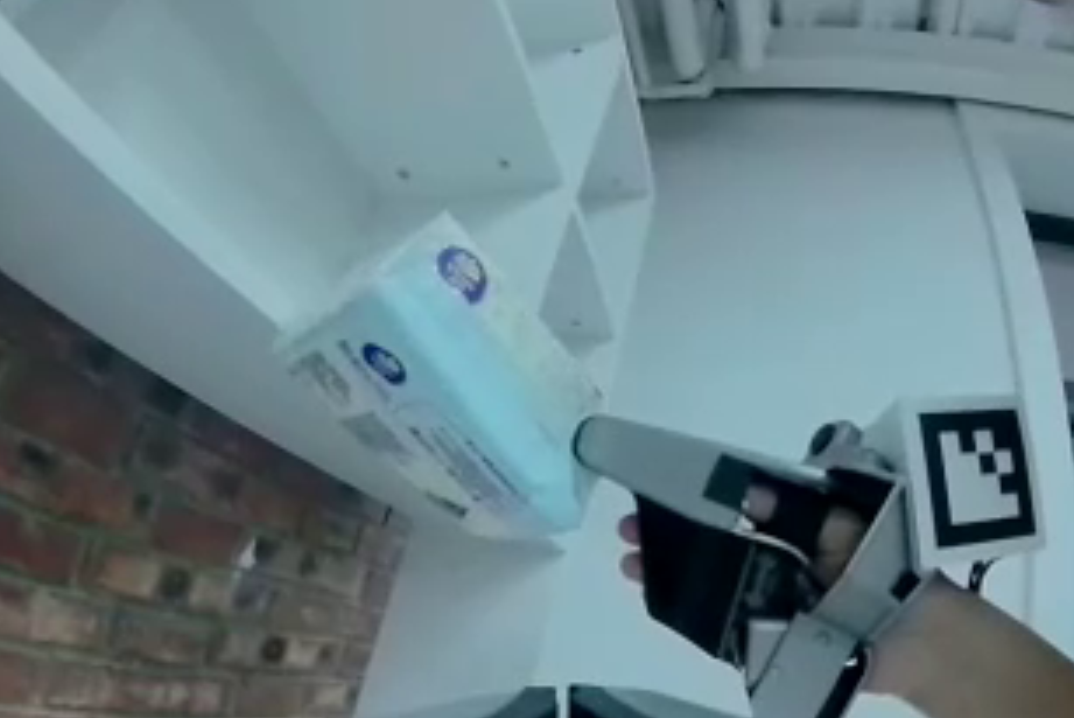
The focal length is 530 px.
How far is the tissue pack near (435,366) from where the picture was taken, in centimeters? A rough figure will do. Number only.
17

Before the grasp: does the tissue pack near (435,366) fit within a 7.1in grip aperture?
Yep

